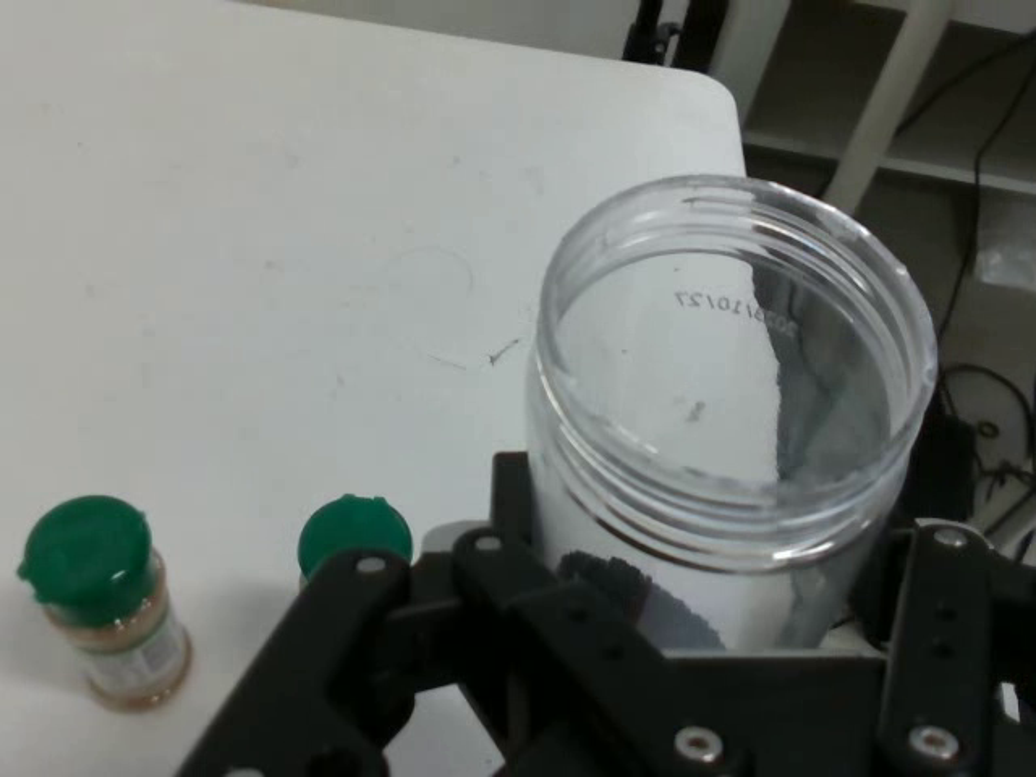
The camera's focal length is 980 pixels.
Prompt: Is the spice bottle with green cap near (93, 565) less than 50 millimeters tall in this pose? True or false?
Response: False.

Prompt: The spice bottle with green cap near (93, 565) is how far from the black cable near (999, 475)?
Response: 1116 millimeters.

